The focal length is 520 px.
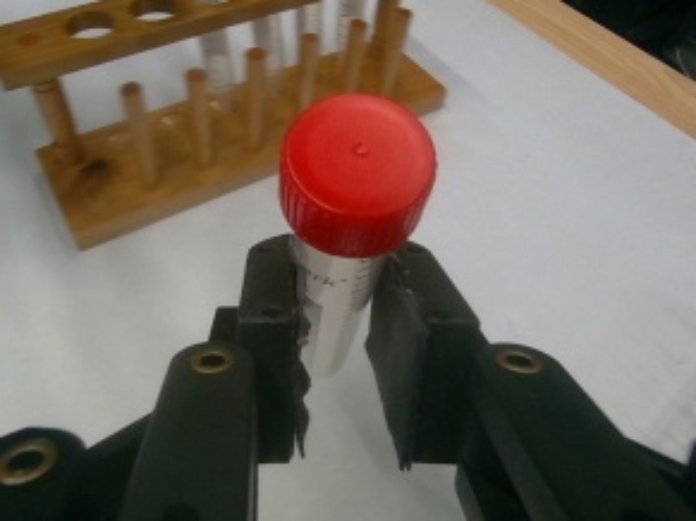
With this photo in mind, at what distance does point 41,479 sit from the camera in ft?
0.17

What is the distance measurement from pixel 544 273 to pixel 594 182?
0.08 metres

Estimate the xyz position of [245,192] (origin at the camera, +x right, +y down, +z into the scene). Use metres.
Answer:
(-0.058, -0.038, 0.285)

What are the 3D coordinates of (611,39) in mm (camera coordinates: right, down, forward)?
(220, -188, 465)

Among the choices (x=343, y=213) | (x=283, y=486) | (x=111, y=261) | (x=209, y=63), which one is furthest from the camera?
(x=209, y=63)

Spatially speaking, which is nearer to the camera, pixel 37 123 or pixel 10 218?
pixel 10 218

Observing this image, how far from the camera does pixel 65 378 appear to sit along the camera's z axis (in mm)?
208

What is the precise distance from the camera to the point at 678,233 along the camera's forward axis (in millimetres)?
306

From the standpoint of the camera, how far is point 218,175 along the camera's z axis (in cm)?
26.9

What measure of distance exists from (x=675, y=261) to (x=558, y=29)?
262mm

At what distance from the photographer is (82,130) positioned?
29.9cm

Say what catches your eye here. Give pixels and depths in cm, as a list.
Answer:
- red cap (357, 175): 6.5 cm

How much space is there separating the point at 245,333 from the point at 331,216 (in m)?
0.02

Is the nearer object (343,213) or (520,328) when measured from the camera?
(343,213)

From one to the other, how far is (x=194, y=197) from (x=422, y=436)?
215mm

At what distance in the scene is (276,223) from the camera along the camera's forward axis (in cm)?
27.4

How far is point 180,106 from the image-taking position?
0.973 feet

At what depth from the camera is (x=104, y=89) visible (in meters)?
0.32
